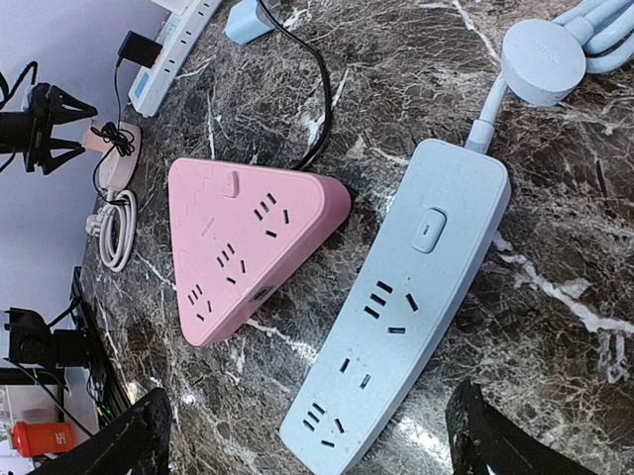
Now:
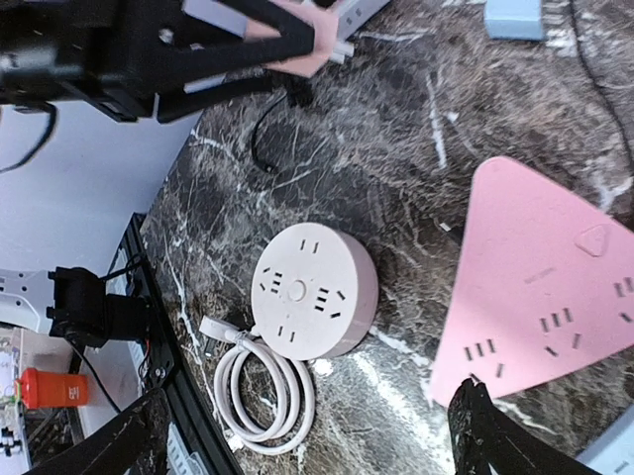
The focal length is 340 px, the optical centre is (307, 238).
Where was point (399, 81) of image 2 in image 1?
[194, 105]
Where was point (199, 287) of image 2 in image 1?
[112, 306]
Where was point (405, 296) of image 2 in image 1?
hidden
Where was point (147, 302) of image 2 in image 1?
[85, 332]
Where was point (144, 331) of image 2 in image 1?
[85, 355]
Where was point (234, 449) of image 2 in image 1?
hidden
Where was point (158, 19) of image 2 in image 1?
moved
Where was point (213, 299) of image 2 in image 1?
[119, 312]
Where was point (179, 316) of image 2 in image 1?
[105, 335]
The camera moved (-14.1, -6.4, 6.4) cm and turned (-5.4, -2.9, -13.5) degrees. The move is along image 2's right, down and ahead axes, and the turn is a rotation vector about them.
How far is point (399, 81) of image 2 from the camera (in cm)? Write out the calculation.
Same point in image 1: (194, 105)
Lens distortion: too large to triangulate
Depth by eye ≈ 25.6 cm
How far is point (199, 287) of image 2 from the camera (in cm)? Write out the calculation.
Same point in image 1: (112, 306)
Lens distortion: too large to triangulate
Depth by eye ≈ 37.3 cm
